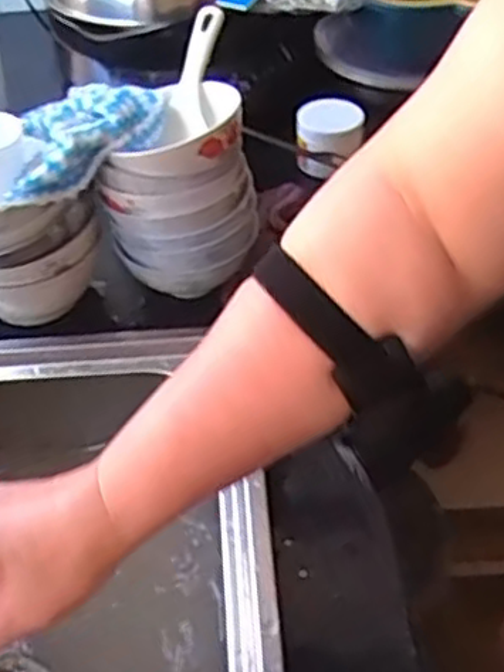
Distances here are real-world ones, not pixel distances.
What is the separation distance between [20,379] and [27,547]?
13.30 inches

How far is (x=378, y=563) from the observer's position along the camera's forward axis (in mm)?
569

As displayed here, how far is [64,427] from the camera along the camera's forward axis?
2.490 feet

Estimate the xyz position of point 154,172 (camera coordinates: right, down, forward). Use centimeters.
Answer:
(-7.6, -12.8, 63.5)

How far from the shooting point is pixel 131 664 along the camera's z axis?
663mm

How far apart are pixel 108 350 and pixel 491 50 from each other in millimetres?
479

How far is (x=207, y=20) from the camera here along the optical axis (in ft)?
2.343

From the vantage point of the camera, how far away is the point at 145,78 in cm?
95.5

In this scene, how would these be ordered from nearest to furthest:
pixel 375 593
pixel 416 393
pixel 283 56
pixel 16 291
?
1. pixel 416 393
2. pixel 375 593
3. pixel 16 291
4. pixel 283 56

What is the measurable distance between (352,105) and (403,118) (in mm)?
548

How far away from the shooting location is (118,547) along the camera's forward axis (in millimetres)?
410

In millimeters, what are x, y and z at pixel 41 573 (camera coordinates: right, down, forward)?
(-99, 110, 406)

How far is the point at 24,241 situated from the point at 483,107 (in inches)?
17.02

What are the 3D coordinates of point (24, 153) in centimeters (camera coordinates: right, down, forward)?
(-18.0, -14.5, 64.4)

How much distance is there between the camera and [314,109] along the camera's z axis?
0.889 metres

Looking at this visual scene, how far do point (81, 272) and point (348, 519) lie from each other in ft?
0.983

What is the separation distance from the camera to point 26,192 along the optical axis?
624 mm

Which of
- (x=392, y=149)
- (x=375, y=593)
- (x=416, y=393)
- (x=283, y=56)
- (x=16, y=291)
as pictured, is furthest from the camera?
(x=283, y=56)

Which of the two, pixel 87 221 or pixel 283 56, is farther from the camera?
pixel 283 56

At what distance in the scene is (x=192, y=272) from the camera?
698 millimetres

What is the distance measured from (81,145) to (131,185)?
0.162ft

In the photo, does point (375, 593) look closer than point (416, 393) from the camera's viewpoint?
No
